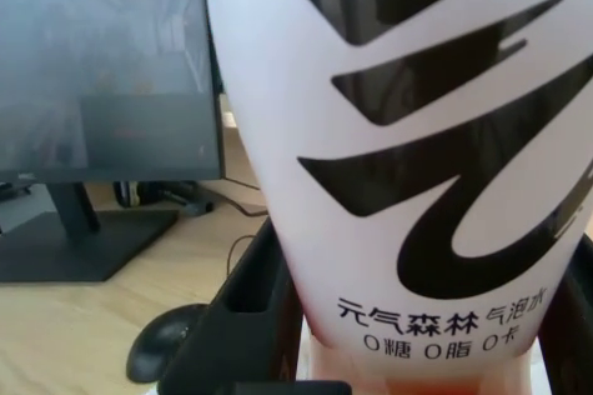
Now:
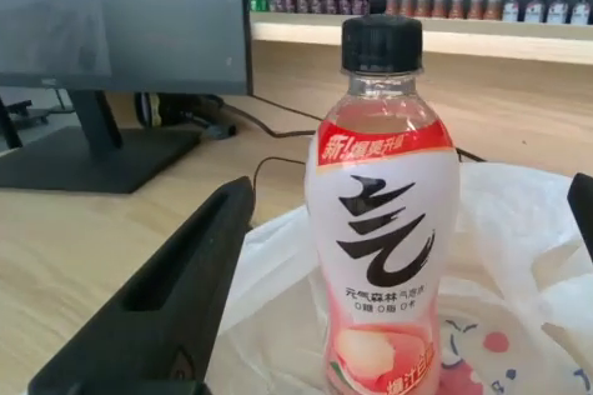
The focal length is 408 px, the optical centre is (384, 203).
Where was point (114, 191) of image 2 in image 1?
[88, 280]
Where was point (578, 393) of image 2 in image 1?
out of view
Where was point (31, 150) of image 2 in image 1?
[11, 239]
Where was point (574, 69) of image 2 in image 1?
hidden
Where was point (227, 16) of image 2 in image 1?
[199, 109]
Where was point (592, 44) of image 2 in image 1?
hidden
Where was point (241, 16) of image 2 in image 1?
[212, 107]
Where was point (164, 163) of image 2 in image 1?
[140, 245]
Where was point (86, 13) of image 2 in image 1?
[65, 111]
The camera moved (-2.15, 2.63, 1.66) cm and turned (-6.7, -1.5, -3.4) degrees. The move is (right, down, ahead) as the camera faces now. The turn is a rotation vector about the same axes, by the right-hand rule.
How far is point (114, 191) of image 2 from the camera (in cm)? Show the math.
In image 1: (88, 280)
Lens distortion: small
Corrected for the turn = (88, 280) rotated by (6.7, 1.5, 3.4) degrees = (105, 214)
Parallax in y = 214 - 191 = 23 px
Pixels from centre = 214 - 203 = 11 px
Depth = (focal length * move down - pixels from centre * move ahead) / parallax = (408 * 2.63 - 11 * 1.66) / 23 = (1073.04 - 18.26) / 23 = 1054.78 / 23 = 45.9 cm
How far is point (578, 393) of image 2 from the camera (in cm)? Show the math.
In image 1: out of view, so can't triangulate
Estimated depth ≈ 22.9 cm
